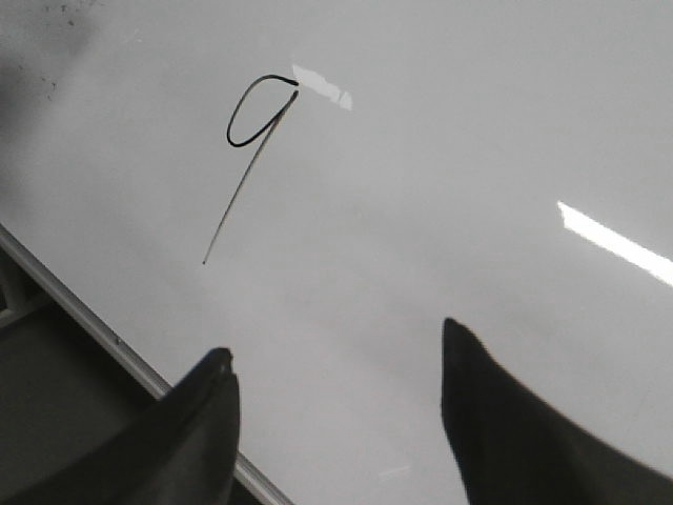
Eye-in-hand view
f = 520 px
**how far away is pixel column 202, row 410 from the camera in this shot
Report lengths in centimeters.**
8.8

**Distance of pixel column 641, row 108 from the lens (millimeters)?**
304

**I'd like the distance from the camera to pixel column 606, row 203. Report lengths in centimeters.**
30.9

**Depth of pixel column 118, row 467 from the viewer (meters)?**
0.070

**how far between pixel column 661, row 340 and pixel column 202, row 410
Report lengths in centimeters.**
29.4

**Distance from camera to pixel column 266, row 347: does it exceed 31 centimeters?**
yes

